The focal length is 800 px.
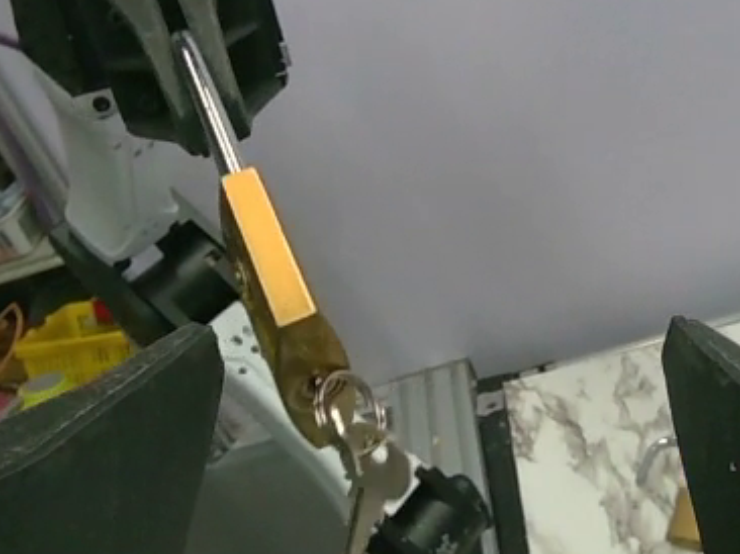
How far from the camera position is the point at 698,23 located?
67.8cm

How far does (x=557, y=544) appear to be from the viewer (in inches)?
27.25

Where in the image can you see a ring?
(352, 441)

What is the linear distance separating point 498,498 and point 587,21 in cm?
45.0

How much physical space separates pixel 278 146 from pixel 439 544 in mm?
390

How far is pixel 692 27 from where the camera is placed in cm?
68.1

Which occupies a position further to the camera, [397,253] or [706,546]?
[397,253]

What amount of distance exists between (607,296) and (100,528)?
31.80 inches

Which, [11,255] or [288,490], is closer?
[288,490]

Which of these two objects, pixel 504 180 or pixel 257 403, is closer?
pixel 257 403

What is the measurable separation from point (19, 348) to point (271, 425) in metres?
1.608

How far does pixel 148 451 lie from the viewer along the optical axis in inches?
4.74

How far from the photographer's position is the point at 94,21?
0.275 metres

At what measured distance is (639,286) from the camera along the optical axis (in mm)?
849

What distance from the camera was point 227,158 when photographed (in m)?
0.218

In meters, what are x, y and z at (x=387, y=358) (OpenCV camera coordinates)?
(0.022, 0.092, 0.918)

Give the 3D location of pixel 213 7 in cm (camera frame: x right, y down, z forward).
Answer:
(-4.7, -8.2, 24.3)

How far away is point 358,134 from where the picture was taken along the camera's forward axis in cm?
75.5
